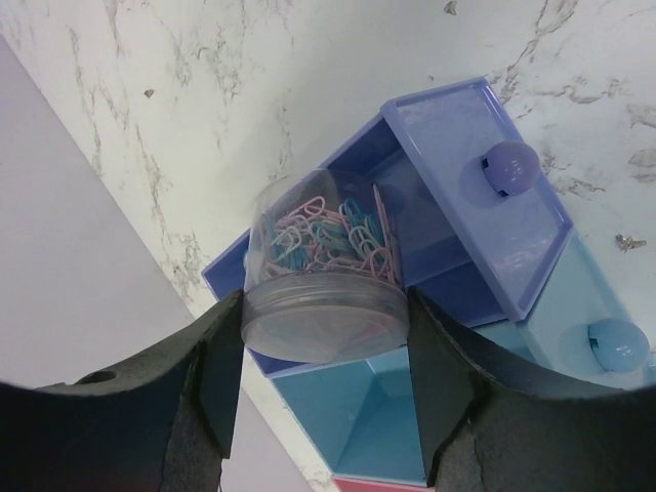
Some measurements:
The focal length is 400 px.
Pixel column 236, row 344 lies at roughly 118 mm from the camera.
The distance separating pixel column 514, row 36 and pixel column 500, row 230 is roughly 80 mm.
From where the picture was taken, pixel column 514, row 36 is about 153 mm away.
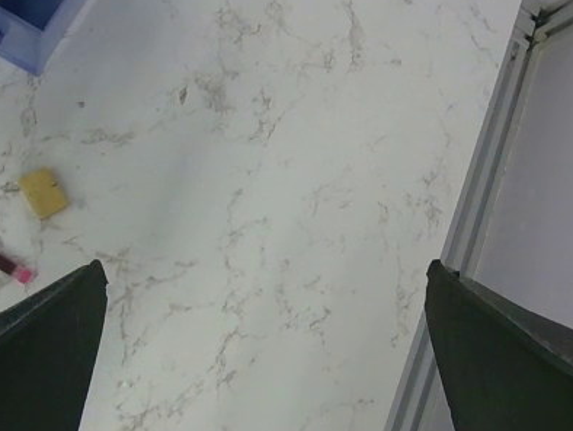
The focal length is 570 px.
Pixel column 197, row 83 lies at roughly 470 mm from the camera.
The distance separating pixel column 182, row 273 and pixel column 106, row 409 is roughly 112 mm.
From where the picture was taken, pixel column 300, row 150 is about 498 mm away.
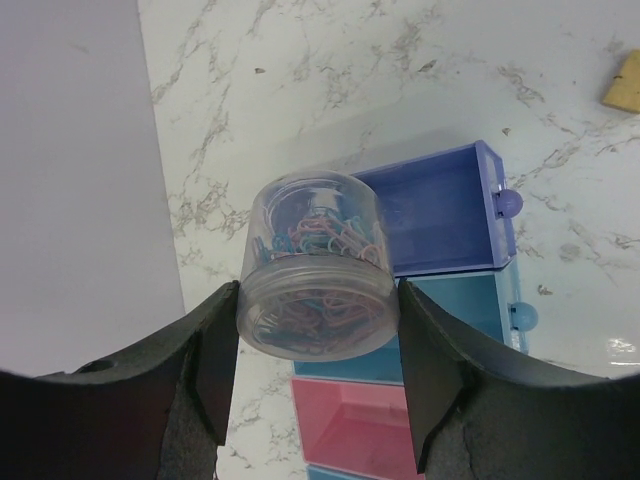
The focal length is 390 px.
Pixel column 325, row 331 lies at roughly 138 mm from the camera.
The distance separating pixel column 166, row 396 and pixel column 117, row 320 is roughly 409 mm.
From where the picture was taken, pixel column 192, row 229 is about 473 mm away.
